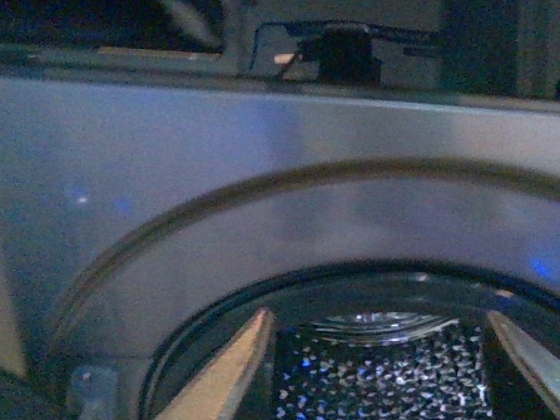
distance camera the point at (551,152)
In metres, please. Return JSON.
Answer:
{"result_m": 0.218}
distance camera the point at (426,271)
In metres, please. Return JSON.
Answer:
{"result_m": 0.262}
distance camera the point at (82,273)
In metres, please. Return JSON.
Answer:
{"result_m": 0.273}
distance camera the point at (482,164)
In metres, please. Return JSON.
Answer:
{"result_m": 0.225}
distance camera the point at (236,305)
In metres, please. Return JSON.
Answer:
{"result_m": 0.281}
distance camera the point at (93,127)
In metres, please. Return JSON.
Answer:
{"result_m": 0.230}
